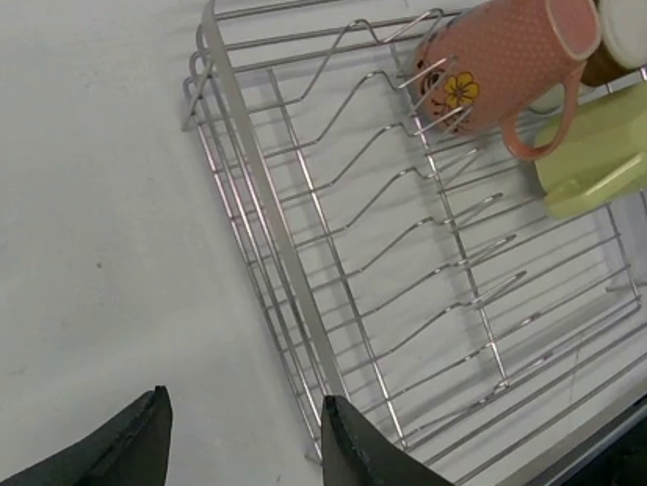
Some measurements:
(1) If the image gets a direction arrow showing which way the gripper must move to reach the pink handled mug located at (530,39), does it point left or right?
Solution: Right.
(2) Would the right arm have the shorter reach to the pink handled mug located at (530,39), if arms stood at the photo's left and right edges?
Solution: Yes.
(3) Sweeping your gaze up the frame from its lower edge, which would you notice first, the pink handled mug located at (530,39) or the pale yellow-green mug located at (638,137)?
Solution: The pale yellow-green mug.
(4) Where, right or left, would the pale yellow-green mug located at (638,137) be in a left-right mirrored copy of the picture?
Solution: Left.
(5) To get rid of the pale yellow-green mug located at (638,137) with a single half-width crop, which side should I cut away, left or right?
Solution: Right.
